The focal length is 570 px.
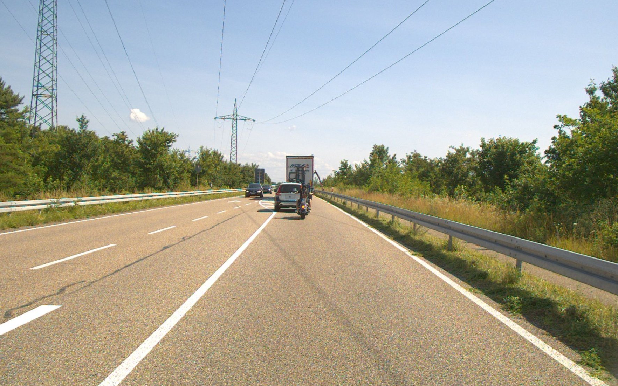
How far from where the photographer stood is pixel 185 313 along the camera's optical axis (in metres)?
6.63

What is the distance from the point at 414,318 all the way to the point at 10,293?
5344 millimetres

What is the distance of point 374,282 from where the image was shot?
8.97m

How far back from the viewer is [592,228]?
14980mm

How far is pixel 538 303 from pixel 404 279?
2648mm

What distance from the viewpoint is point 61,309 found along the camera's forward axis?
6.72 metres

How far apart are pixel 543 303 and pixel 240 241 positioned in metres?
9.33

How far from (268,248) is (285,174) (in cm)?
3915

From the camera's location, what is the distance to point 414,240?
15062mm

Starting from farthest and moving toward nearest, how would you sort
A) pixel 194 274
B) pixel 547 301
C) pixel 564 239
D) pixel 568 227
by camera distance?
pixel 568 227 > pixel 564 239 > pixel 194 274 > pixel 547 301

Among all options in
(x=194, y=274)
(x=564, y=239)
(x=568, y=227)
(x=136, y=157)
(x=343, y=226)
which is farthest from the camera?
(x=136, y=157)

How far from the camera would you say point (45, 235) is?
52.1 ft

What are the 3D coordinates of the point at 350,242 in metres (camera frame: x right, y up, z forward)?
(1.10, -1.26, 15.09)

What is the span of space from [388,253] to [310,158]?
1583 inches

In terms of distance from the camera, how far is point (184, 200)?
41.0 meters

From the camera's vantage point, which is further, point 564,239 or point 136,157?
point 136,157

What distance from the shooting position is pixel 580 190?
16211mm

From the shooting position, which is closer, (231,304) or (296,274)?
(231,304)

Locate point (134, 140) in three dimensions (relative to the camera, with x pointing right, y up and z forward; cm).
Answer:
(-1467, 420, 4741)

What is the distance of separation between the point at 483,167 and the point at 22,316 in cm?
4415

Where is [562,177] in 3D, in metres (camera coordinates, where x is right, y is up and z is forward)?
(7.53, 0.43, 16.73)

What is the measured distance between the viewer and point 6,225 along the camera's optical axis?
17.1 metres

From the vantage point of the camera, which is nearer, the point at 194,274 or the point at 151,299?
the point at 151,299
